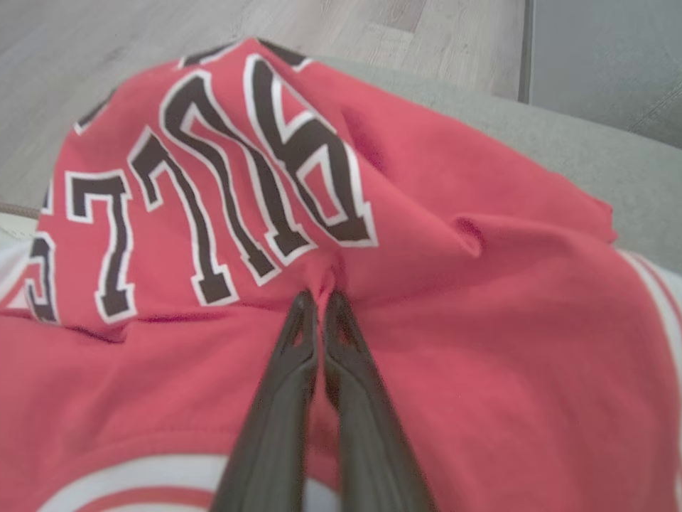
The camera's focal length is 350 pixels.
Question: Along the viewing direction, how far away is the spot at [3, 131]? Reply in plain English.
Answer: From where the picture was taken, the spot at [3, 131] is about 690 millimetres away.

Question: From the camera, how far is the spot at [158, 38]? Reply in plain English.
Answer: The spot at [158, 38] appears at a camera distance of 873 millimetres.

Question: the depth at the spot at [31, 24]? Reply in plain English.
Answer: The distance between the lens and the spot at [31, 24] is 868 millimetres.

Question: Please compute the straight-line distance between the spot at [71, 65] and the spot at [472, 107]. Reply in plain English.
Answer: The straight-line distance between the spot at [71, 65] and the spot at [472, 107] is 1003 millimetres.

Question: Of the spot at [553, 22] and the spot at [472, 107], which one is farther from the camera? Reply in plain English.
Answer: Seen from the camera, of the spot at [472, 107] and the spot at [553, 22] the further one is the spot at [553, 22].

Question: I want to know how far the spot at [561, 45] is from the spot at [158, 38]. Reply in plain English.
Answer: The distance of the spot at [561, 45] from the spot at [158, 38] is about 907 millimetres.

Question: Of the spot at [71, 65] and the spot at [561, 45], which one is farther from the camera? Reply in plain English.
Answer: From the camera's viewpoint, the farther of the spot at [561, 45] and the spot at [71, 65] is the spot at [71, 65].

